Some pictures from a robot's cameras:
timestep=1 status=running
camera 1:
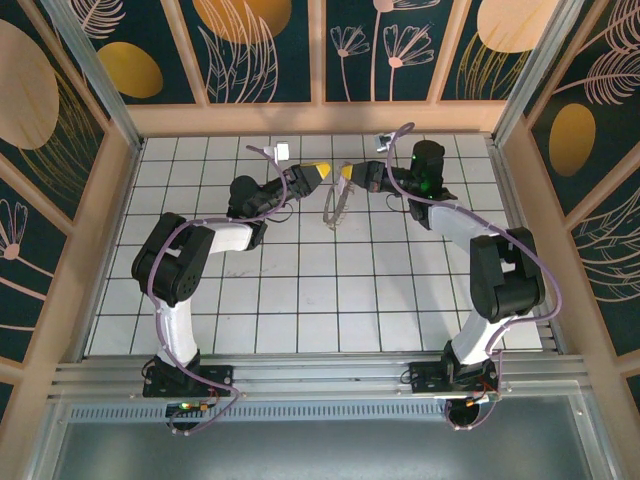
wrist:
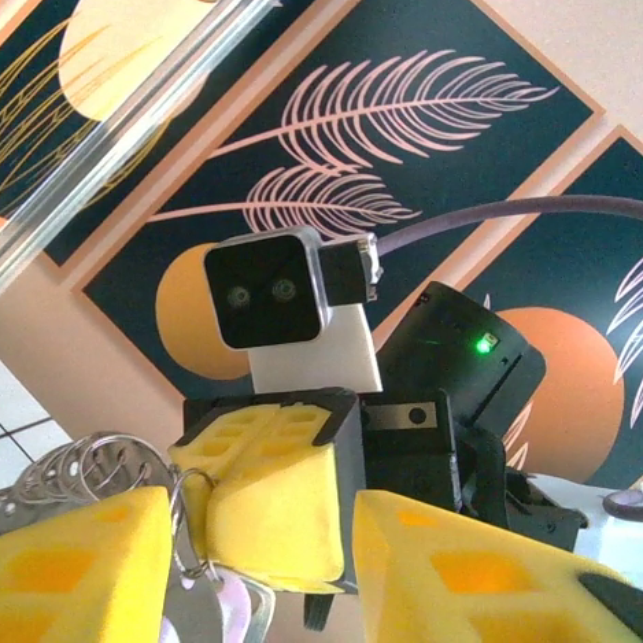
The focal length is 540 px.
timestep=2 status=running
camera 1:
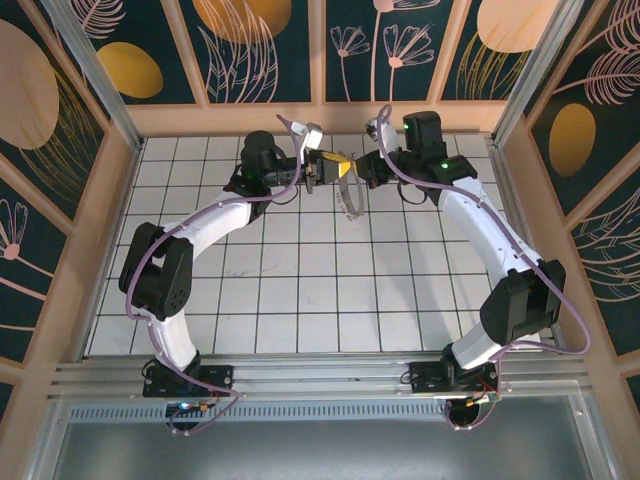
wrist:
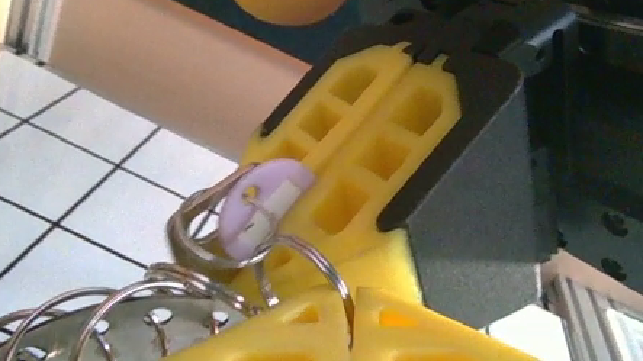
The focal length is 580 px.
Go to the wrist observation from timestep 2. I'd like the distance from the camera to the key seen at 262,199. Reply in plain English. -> 11.0 centimetres from the camera.
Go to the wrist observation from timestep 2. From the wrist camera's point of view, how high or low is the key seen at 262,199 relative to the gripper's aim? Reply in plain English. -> Go 0.8 centimetres up.
